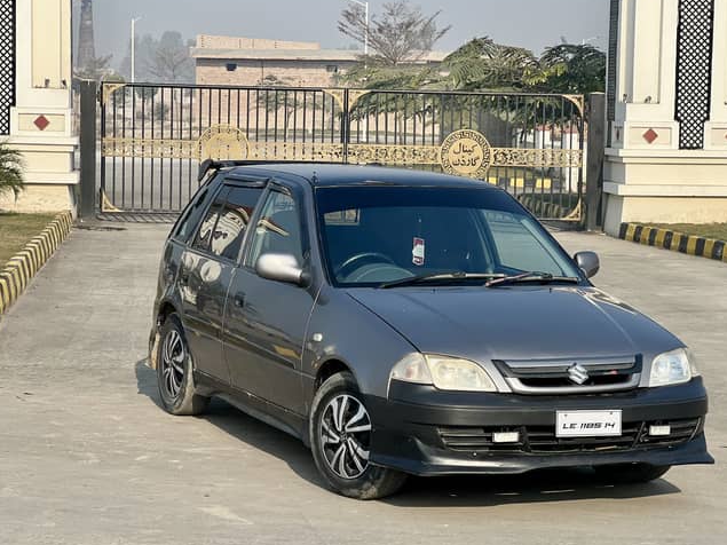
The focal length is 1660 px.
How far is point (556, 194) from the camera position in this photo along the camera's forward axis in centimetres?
2891

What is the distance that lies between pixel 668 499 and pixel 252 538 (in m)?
2.06

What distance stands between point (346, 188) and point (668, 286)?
32.4 ft

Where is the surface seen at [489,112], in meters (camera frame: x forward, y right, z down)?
(32.34, 2.46, -3.12)

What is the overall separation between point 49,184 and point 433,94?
5.88 m

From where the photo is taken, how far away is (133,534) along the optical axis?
6.67m

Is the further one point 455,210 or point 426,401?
point 455,210

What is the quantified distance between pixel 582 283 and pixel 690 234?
49.8 ft

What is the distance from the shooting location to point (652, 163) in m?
25.3

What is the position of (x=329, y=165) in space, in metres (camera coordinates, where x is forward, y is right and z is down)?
(9.51, -0.20, -0.61)

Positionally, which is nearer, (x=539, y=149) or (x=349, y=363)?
(x=349, y=363)

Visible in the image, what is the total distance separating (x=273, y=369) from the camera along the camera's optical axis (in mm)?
8239

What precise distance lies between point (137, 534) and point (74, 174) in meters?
18.4

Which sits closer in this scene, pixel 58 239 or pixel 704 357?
pixel 704 357

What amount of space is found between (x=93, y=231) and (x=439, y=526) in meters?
17.7

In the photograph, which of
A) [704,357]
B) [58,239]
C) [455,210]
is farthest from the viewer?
[58,239]

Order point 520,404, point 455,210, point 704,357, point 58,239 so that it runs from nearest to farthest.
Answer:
point 520,404 → point 455,210 → point 704,357 → point 58,239

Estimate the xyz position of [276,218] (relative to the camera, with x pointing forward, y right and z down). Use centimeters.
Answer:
(879, -46, -29)

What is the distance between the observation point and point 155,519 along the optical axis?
696 centimetres

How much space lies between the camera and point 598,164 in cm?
2619

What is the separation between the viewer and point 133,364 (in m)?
11.8

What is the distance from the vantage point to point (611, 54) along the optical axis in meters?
26.1

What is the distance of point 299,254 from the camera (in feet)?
27.4
